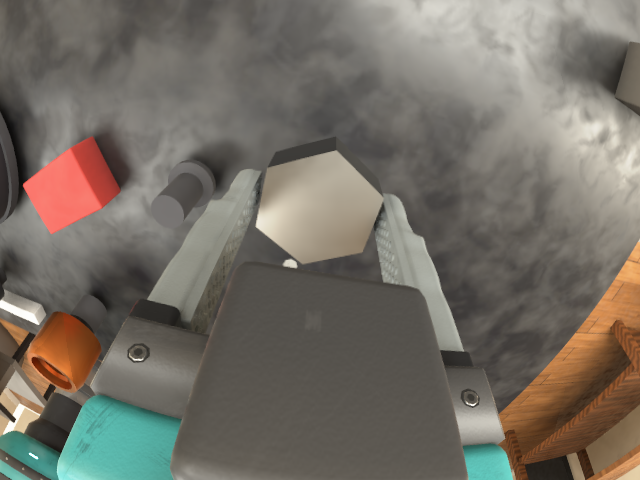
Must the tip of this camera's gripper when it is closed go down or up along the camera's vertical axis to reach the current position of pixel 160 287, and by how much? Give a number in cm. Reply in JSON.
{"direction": "down", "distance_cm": 3.5}

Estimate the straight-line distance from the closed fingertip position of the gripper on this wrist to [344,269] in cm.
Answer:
15.0

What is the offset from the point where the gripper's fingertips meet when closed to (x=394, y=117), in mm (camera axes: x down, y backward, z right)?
(-68, -62, 55)

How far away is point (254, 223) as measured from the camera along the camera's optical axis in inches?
11.16

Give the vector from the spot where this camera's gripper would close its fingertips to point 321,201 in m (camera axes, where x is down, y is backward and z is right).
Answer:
(0.006, 0.023, 0.001)

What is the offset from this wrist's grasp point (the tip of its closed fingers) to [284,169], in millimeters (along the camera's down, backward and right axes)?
(-7, 30, -14)

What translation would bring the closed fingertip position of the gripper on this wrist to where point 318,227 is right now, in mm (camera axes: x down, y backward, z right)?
(17, 15, 0)

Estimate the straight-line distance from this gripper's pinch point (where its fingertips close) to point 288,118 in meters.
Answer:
0.097

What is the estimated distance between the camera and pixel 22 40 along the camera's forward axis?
18.1 cm

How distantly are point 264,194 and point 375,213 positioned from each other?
0.164 ft

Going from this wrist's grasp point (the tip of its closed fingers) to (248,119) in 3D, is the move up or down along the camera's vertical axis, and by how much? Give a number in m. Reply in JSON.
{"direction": "up", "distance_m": 0.068}

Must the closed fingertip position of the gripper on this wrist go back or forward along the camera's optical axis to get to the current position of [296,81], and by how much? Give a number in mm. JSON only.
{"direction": "forward", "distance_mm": 50}

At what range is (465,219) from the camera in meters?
0.272

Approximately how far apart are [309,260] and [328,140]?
0.191 feet

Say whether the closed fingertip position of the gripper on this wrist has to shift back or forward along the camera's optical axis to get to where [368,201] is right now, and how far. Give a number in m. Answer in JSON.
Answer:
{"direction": "back", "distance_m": 0.024}

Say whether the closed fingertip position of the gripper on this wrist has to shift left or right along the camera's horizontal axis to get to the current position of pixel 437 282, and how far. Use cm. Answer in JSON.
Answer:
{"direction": "right", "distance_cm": 4.1}

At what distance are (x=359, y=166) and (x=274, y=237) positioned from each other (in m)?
0.051

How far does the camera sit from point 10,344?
1.749 metres

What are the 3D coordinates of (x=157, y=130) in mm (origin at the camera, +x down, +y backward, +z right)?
(-89, -238, -132)

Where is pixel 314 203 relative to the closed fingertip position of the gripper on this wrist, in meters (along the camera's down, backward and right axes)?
(0.006, 0.022, -0.002)
